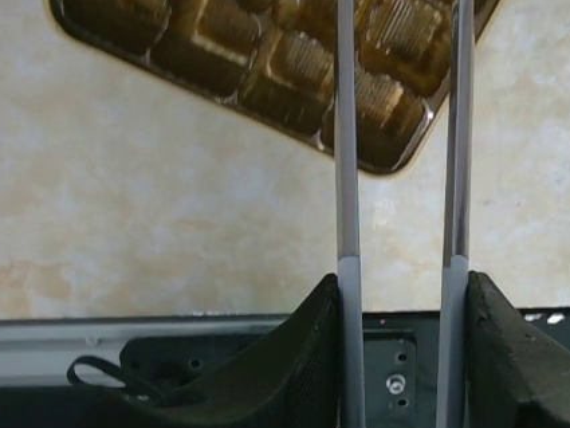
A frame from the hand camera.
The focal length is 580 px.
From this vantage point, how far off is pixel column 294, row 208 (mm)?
I'd estimate 366 mm.
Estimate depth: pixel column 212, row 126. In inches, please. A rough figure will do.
14 in.
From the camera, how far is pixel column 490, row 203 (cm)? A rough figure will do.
35 cm, roughly.
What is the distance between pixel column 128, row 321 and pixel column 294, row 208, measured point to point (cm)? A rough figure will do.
I get 14 cm.
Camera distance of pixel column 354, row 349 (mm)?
Roughly 127 mm.
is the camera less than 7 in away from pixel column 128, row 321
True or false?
false
